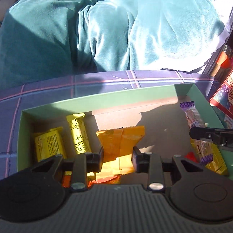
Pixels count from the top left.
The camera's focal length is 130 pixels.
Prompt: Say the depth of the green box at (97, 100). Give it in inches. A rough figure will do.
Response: About 9 inches

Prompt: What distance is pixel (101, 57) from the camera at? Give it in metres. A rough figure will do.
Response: About 0.42 metres

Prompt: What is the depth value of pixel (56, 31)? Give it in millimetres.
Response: About 321 millimetres

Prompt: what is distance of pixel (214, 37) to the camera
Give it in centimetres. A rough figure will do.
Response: About 24 centimetres

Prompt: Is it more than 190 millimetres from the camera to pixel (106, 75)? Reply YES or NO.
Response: YES

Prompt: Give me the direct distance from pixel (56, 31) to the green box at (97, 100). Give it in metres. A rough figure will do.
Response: About 0.29 metres

